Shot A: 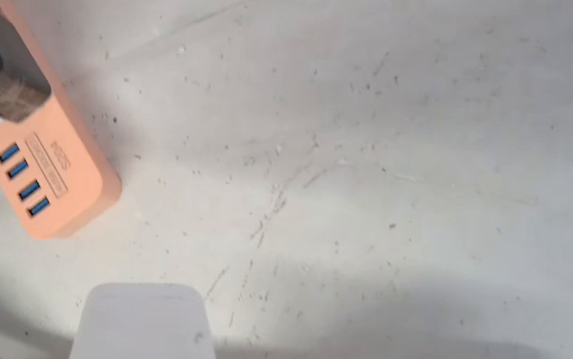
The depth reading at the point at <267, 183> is 25.5 cm.
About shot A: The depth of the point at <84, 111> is 25.0 cm.
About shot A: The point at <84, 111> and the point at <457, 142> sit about 18.9 cm from each other.
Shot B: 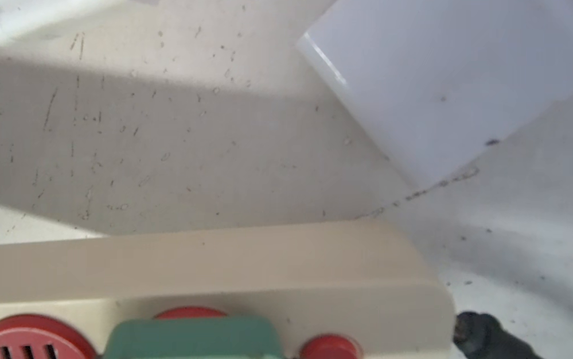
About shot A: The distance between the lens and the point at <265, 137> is 25.6 cm.
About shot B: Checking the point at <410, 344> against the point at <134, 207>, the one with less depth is the point at <410, 344>.
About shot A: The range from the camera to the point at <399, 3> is 26.6 cm.
